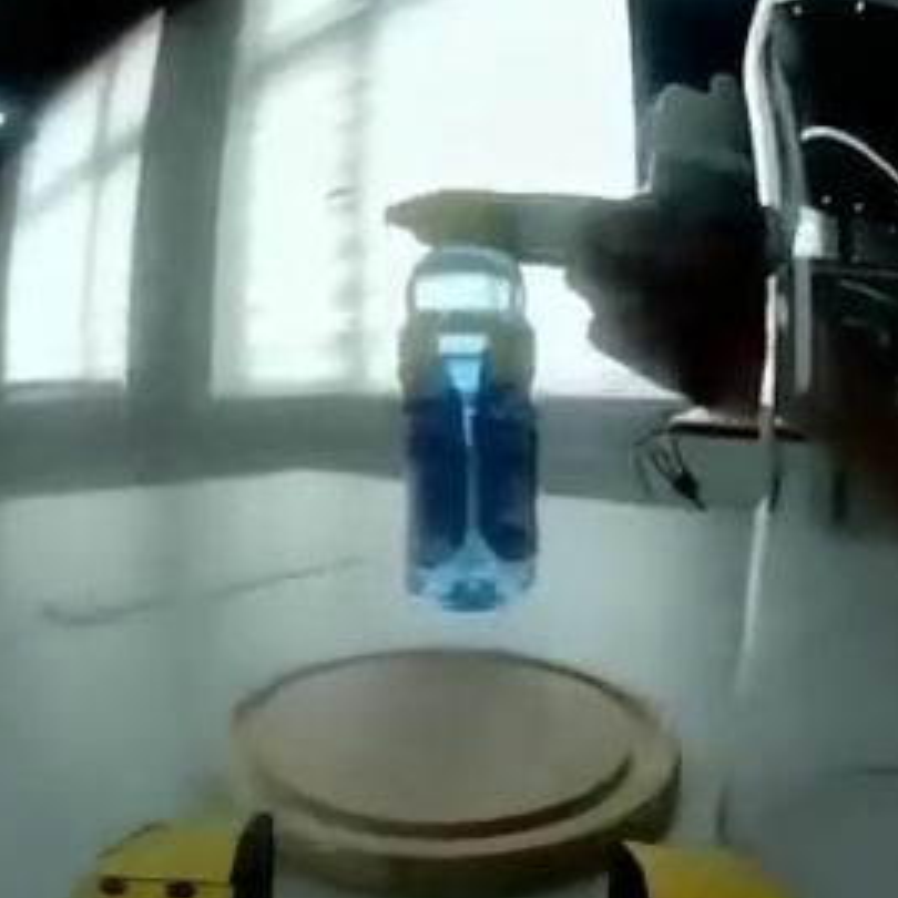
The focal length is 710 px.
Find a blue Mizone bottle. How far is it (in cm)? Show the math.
Pixel: (467, 350)
Endpoints: (464, 247), (473, 609)
Span in the image = sqrt((473 - 464)^2 + (609 - 247)^2) = 362 px
True span: about 18.5 cm
Depth = focal length * true span / span in the image = 710 * 18.5 / 362 = 36.3 cm
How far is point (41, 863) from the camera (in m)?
0.167
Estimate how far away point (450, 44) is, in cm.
159.5
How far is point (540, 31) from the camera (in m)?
1.428
